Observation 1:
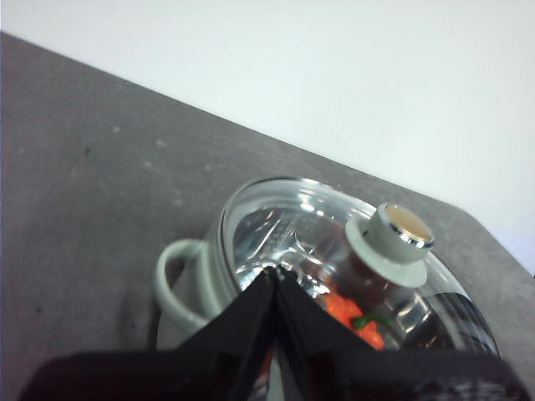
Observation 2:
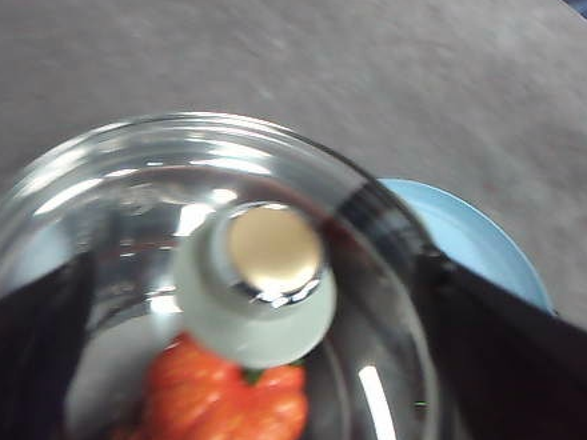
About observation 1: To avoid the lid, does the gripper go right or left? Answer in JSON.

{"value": "left"}

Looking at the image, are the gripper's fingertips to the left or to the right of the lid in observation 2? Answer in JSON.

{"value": "right"}

